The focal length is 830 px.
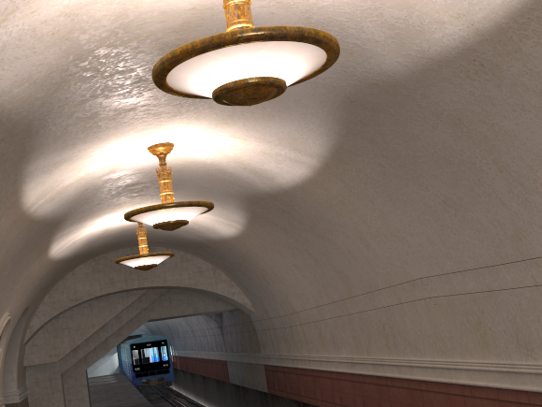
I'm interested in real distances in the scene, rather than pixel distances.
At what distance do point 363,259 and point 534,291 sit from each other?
3.64 meters

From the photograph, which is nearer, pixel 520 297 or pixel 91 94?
pixel 91 94

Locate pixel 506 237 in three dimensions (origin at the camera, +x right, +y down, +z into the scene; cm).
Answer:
(202, 30, 729)

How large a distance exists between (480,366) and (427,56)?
12.6 feet

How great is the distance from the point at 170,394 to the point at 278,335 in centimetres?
2346

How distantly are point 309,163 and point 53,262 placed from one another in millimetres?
6987

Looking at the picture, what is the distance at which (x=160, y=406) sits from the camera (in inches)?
1459

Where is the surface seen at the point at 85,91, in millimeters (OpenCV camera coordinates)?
(-1445, -873, 6438)

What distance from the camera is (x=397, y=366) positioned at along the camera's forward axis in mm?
10835

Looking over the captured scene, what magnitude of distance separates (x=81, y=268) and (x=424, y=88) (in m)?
13.1

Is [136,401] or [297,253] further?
[136,401]

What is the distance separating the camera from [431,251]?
8789 mm

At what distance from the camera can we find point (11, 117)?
5930 millimetres

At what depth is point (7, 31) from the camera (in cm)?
457

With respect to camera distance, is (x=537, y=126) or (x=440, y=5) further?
(x=537, y=126)

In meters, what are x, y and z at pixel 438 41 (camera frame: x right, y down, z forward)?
(1.12, -1.08, 5.71)

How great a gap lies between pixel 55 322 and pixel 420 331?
36.5 ft

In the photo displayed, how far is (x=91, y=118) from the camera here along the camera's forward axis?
725 centimetres

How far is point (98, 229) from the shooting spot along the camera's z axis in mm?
14198

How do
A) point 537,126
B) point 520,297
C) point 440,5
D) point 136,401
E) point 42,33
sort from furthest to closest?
1. point 136,401
2. point 520,297
3. point 537,126
4. point 440,5
5. point 42,33

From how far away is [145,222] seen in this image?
9.02 m

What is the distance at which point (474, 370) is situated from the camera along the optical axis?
28.4 ft

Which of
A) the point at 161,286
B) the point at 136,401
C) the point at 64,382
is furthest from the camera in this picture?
the point at 136,401
